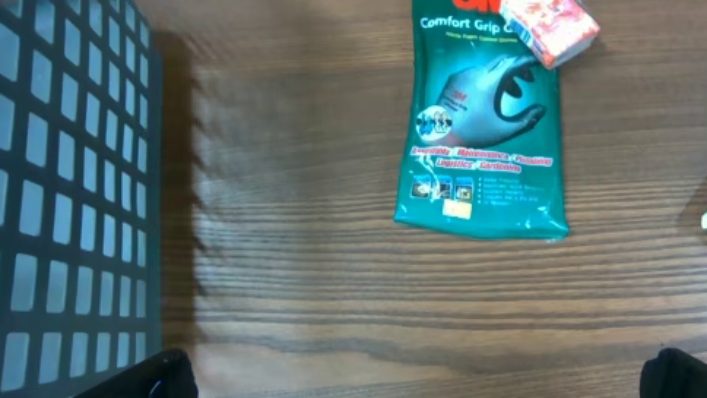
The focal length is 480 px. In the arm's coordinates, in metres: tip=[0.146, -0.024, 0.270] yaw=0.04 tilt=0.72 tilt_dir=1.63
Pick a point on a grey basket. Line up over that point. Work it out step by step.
Grey basket: pixel (60, 68)
Going straight down, the gripper lands at: (430, 345)
Gap right in the image ≈ -0.208 m
Gap up in the image ≈ 0.150 m
Image right, in the arm's axes = (cos(yaw), sin(yaw)) = (cos(0.04), sin(0.04)) = (0.999, 0.040)
Image up, in the arm's axes = (-sin(yaw), cos(yaw)) = (-0.040, 0.999)
Move = gap right × image right + gap up × image up = -0.208 × (0.999, 0.040) + 0.150 × (-0.040, 0.999) = (-0.214, 0.142) m
Target = tip + move = (0.146, -0.024) + (-0.214, 0.142) = (-0.068, 0.118) m
Length of the move = √((-0.214)² + 0.142²) = 0.257 m
Lined up before moving (within 0.02 m)? 0.257 ≥ 0.02, so no
